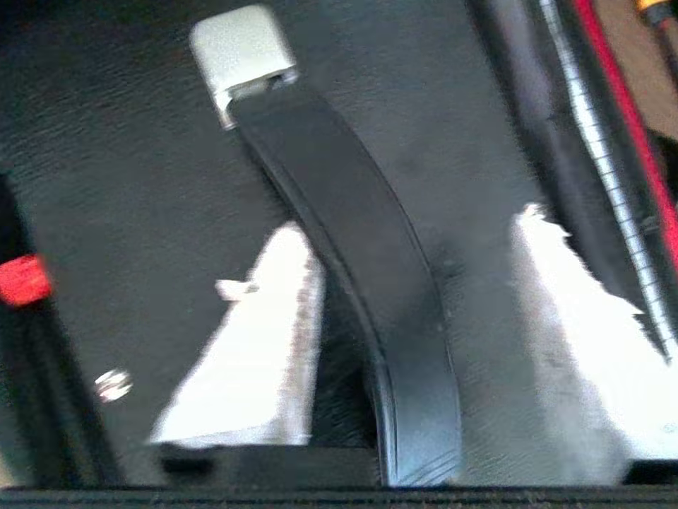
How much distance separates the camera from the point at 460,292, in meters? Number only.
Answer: 0.157
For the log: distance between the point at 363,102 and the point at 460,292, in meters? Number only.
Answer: 0.075
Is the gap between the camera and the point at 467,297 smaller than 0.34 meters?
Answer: Yes
